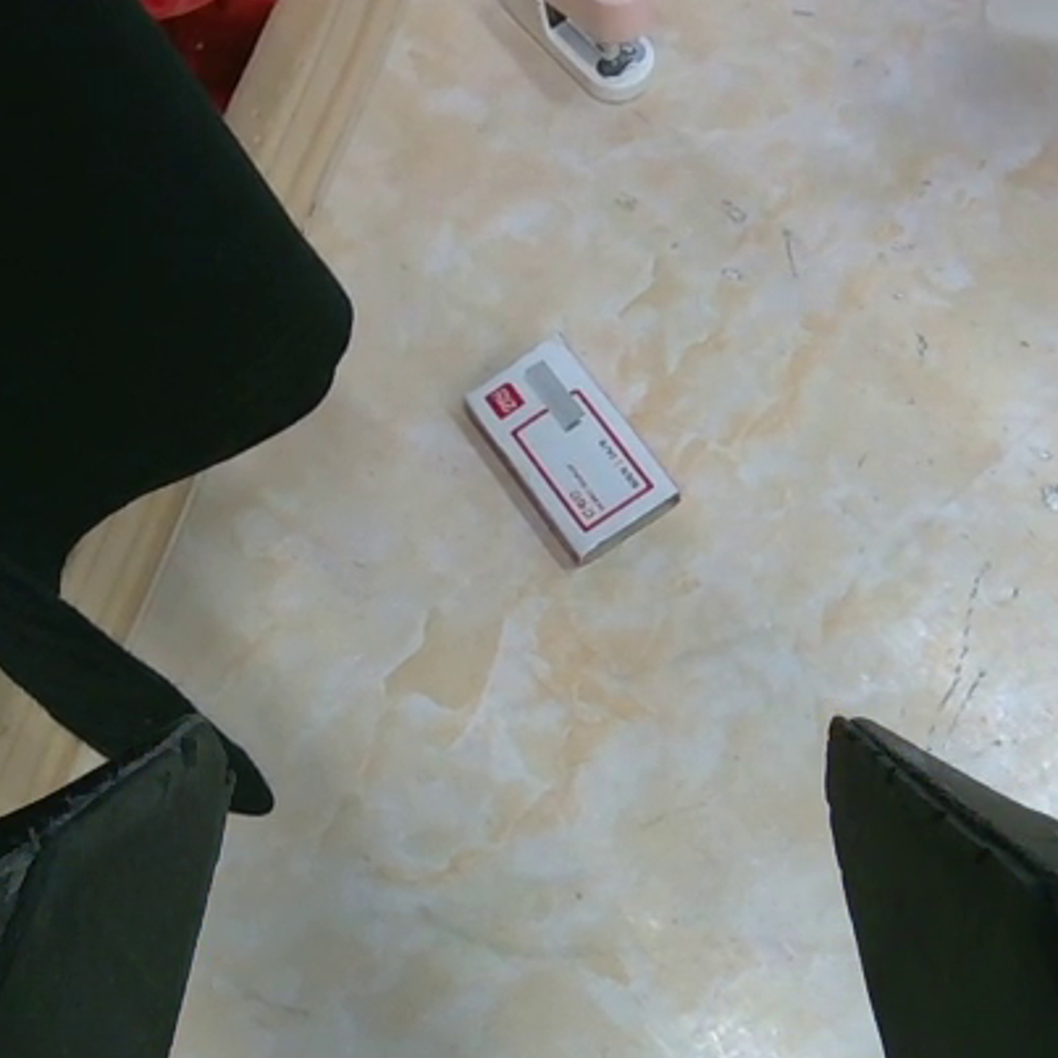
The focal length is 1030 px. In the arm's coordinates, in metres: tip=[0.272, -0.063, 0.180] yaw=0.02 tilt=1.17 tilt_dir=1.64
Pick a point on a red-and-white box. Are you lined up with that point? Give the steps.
Red-and-white box: pixel (544, 416)
Going straight down, the gripper lands at: (596, 844)
Gap right in the picture ≈ -0.013 m
Gap up in the picture ≈ 0.134 m
Picture right, in the arm's axes = (cos(yaw), sin(yaw)) = (cos(0.02), sin(0.02)) = (1.000, 0.020)
Picture up, in the arm's axes = (-sin(yaw), cos(yaw)) = (-0.020, 1.000)
Move = gap right × picture right + gap up × picture up = -0.013 × (1.000, 0.020) + 0.134 × (-0.020, 1.000) = (-0.016, 0.134) m
Target = tip + move = (0.272, -0.063) + (-0.016, 0.134) = (0.256, 0.071) m
Distance to move = √((-0.016)² + 0.134²) = 0.135 m
Lined up (within 0.02 m)? 0.135 ≥ 0.02, so no
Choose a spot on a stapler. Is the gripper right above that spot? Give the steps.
Stapler: pixel (592, 24)
Going straight down, the gripper lands at: (596, 844)
Gap right in the picture ≈ 0.006 m
Gap up in the picture ≈ 0.272 m
Picture right, in the arm's axes = (cos(yaw), sin(yaw)) = (cos(0.02), sin(0.02)) = (1.000, 0.020)
Picture up, in the arm's axes = (-sin(yaw), cos(yaw)) = (-0.020, 1.000)
Move = gap right × picture right + gap up × picture up = 0.006 × (1.000, 0.020) + 0.272 × (-0.020, 1.000) = (0.001, 0.272) m
Target = tip + move = (0.272, -0.063) + (0.001, 0.272) = (0.273, 0.209) m
Distance to move = √(0.001² + 0.272²) = 0.272 m
Lined up (within 0.02 m)? 0.272 ≥ 0.02, so no
